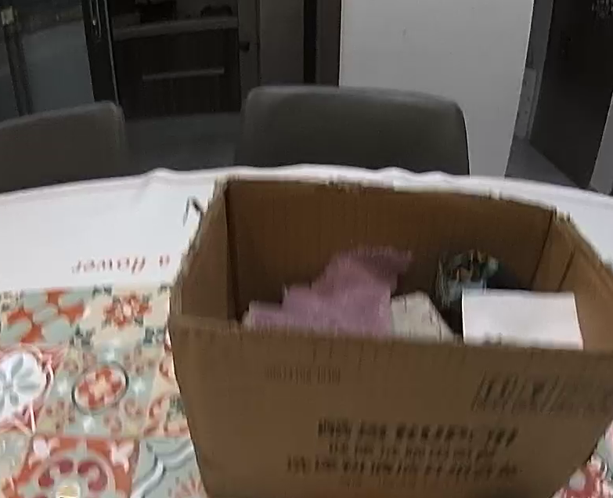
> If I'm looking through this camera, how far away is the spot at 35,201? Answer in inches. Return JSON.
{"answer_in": 26.7}
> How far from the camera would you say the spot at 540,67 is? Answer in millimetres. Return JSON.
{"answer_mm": 3304}
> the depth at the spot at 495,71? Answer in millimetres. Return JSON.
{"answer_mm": 1410}
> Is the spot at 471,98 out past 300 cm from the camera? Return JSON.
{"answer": false}
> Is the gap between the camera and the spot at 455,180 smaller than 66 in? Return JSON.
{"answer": true}
